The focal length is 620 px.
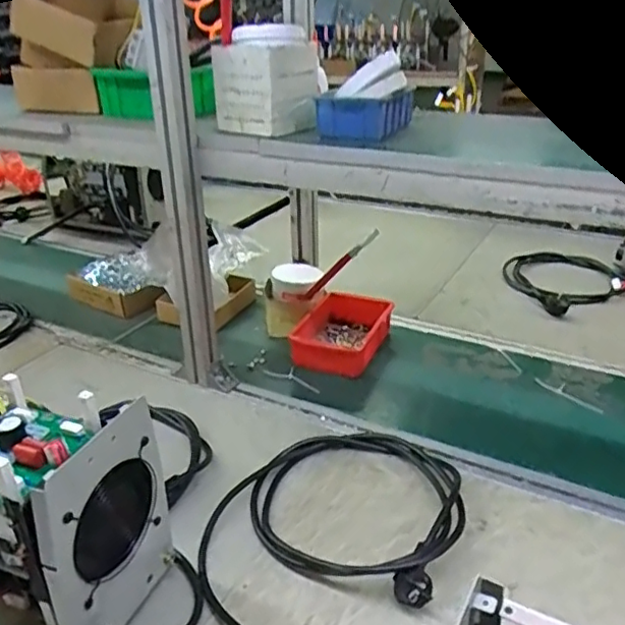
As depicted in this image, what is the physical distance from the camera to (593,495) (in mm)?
800

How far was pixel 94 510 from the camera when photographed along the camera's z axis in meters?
0.537

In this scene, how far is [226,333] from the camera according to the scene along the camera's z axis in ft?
3.863

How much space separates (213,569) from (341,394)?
38.2cm

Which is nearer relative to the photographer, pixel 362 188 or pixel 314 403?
pixel 362 188

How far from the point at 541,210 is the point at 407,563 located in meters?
0.403

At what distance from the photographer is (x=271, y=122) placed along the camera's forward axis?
0.814 meters

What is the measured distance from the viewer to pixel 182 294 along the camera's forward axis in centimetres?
96.5

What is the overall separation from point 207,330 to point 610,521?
0.610 meters

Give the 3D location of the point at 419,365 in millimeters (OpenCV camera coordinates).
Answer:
(187, 93, 1086)

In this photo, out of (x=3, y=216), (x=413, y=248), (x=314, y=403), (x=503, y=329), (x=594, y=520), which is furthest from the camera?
(x=3, y=216)

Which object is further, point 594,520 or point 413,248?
point 413,248

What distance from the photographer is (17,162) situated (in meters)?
1.842

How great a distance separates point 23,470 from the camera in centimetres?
57.5

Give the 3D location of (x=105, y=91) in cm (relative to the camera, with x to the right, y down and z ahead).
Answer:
(-30.9, -33.0, 93.1)

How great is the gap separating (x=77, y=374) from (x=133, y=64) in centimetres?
52.5

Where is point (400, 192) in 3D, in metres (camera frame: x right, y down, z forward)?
(0.106, -0.144, 0.754)

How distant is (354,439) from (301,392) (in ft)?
0.564

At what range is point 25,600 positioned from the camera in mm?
638

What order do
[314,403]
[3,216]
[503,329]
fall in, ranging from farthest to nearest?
[3,216], [503,329], [314,403]

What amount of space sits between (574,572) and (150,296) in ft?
2.929

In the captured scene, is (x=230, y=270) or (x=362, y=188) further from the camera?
(x=230, y=270)

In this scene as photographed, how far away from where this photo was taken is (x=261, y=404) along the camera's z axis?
3.224 feet
